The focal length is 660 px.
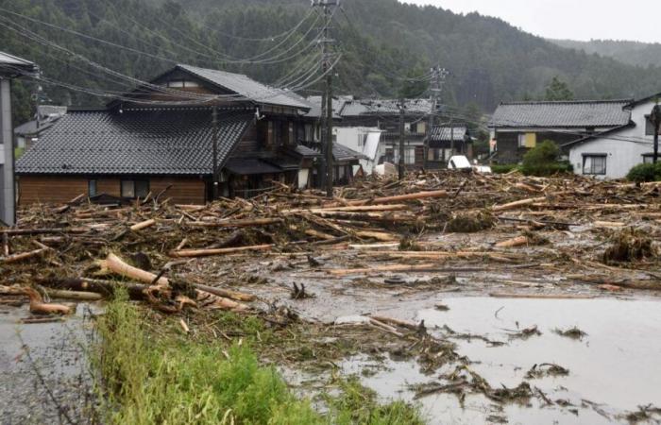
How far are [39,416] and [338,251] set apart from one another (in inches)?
373

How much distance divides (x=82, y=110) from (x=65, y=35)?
23.3 m

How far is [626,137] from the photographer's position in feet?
130

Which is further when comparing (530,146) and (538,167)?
(530,146)

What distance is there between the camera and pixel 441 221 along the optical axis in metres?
18.5

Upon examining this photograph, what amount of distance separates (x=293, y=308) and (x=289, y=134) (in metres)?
27.7

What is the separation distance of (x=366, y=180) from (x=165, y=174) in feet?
42.5

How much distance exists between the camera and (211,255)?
13.9 meters

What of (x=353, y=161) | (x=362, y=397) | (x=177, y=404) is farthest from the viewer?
(x=353, y=161)

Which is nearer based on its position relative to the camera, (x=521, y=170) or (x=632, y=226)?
(x=632, y=226)

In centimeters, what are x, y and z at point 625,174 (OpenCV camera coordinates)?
(1764, -229, 3925)

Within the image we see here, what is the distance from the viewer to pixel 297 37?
67250mm

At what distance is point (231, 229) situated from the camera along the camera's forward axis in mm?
15484

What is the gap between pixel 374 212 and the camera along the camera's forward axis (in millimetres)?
17734

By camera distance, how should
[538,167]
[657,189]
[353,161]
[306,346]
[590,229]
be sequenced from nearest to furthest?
[306,346]
[590,229]
[657,189]
[538,167]
[353,161]

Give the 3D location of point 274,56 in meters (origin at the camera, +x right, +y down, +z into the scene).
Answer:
(-5.61, -15.61, 65.56)

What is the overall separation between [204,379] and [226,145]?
23789mm

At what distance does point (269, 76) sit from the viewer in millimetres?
67312

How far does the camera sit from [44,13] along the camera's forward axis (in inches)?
2143

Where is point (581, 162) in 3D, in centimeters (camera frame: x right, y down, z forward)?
(1555, -307, 4072)

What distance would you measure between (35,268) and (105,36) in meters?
52.1

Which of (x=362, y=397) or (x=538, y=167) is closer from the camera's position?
(x=362, y=397)

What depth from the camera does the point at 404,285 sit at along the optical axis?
11.5m
